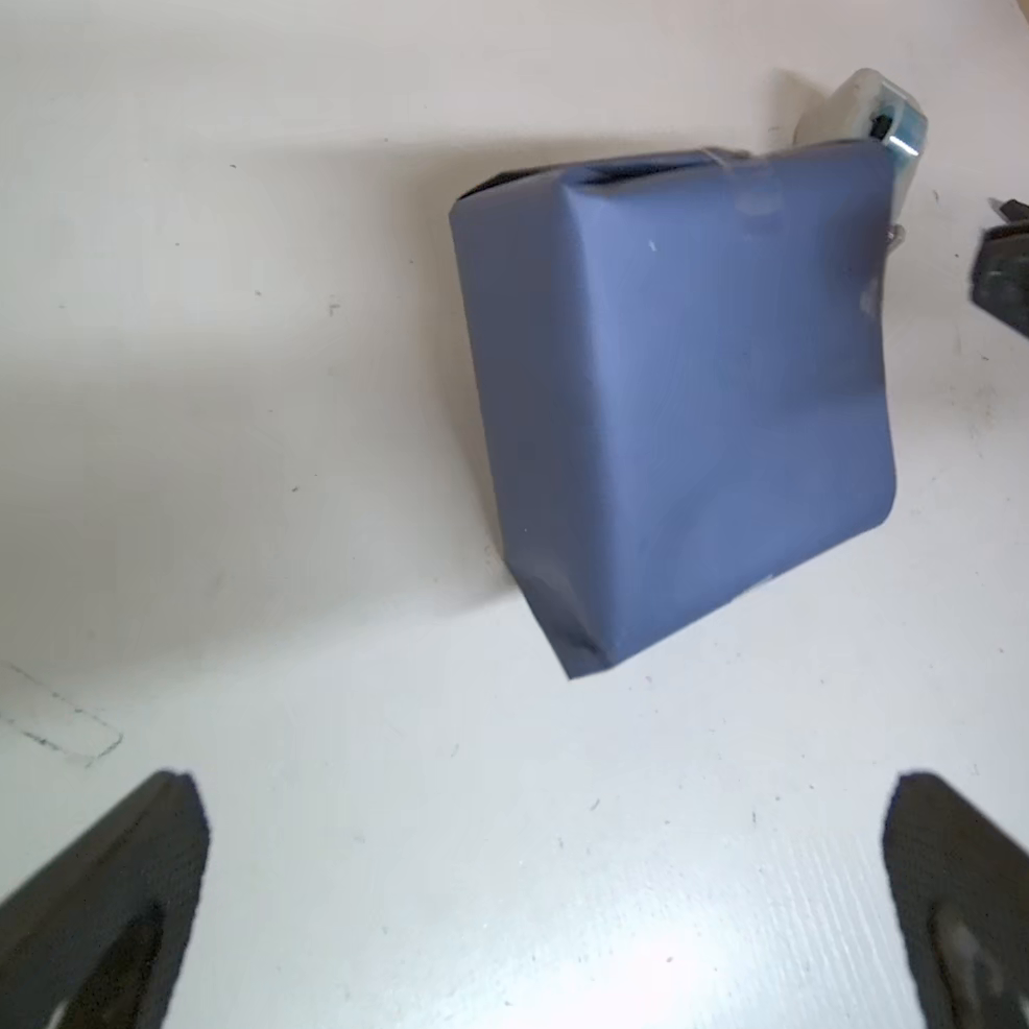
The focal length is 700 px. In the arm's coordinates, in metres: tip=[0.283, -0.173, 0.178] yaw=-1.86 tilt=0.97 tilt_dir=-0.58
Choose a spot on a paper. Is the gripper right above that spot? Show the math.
Paper: at (677, 399)
Going straight down, the gripper lands at: (346, 792)
Gap right in the image ~ 0.065 m
Gap up in the image ~ 0.097 m
Image right, in the arm's axes = (cos(yaw), sin(yaw)) = (cos(-1.86), sin(-1.86)) = (-0.285, -0.958)
Image up, in the arm's axes = (-sin(yaw), cos(yaw)) = (0.958, -0.285)
Move = gap right * image right + gap up * image up = 0.065 * (-0.285, -0.958) + 0.097 * (0.958, -0.285) = (0.074, -0.090) m
New position = tip + move = (0.283, -0.173) + (0.074, -0.090) = (0.357, -0.263) m
Distance to move = sqrt(0.074**2 + (-0.090)**2) = 0.117 m
Lined up (within 0.02 m)? 0.117 >= 0.02, so no
